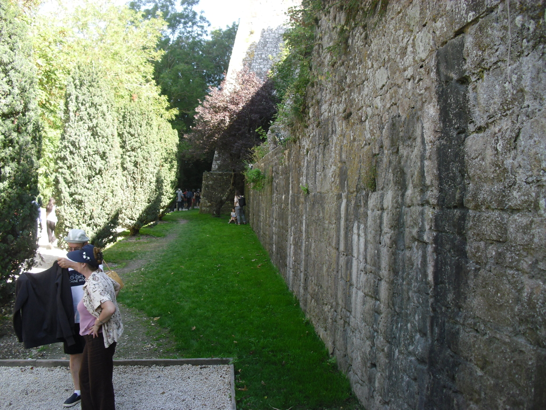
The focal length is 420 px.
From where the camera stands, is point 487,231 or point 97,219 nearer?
point 487,231

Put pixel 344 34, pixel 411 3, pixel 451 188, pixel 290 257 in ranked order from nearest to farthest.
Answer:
1. pixel 451 188
2. pixel 411 3
3. pixel 344 34
4. pixel 290 257

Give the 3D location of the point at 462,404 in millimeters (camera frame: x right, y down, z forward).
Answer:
(964, 1015, 2111)

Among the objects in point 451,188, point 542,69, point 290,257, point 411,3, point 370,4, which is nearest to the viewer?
point 542,69

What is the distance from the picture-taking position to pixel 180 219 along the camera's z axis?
23219 mm

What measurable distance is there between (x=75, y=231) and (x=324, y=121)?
3170 mm

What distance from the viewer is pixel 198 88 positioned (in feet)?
117

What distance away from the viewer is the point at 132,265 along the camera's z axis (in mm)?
10469

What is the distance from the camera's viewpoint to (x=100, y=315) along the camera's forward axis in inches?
126

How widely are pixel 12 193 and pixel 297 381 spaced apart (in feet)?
14.6

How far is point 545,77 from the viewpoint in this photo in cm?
166

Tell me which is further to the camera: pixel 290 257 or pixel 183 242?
pixel 183 242

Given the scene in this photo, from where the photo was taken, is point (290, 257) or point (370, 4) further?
point (290, 257)

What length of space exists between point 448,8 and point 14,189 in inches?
221

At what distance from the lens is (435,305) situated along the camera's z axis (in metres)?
2.37

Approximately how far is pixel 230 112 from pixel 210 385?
761 inches

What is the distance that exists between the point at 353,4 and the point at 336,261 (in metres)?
2.61

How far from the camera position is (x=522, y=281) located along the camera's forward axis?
175cm

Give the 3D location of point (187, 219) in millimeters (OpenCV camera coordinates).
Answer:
(-4759, 791, 23234)

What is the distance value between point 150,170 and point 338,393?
13.8 metres

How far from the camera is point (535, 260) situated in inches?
66.1

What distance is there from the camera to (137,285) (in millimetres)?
8320

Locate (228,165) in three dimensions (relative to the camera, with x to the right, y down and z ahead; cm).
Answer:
(-249, -222, 2323)
